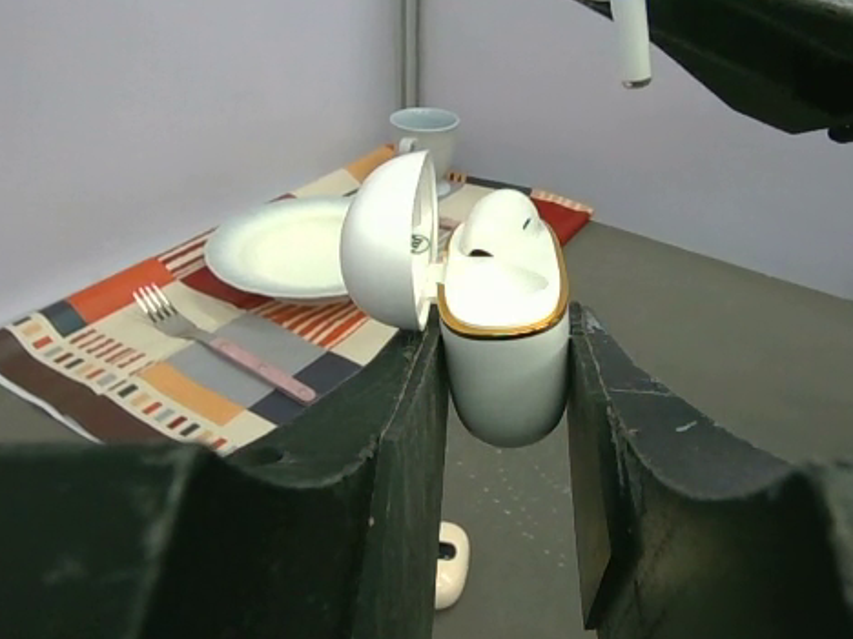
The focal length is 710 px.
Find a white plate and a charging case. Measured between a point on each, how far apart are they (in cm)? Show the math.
White plate: pixel (277, 250), depth: about 72.7 cm
Charging case: pixel (496, 284), depth: about 12.2 cm
Gap in the image plane: about 22.9 cm
Depth gap = 72.7 - 12.2 = 60.5 cm
Total distance = sqrt(gap in the image plane^2 + depth gap^2) = sqrt(22.9^2 + 60.5^2) = 64.7 cm
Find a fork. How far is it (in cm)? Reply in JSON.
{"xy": [152, 299], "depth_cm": 65.6}
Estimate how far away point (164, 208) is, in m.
0.756
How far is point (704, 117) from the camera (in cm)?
81.7
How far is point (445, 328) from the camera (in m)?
0.119
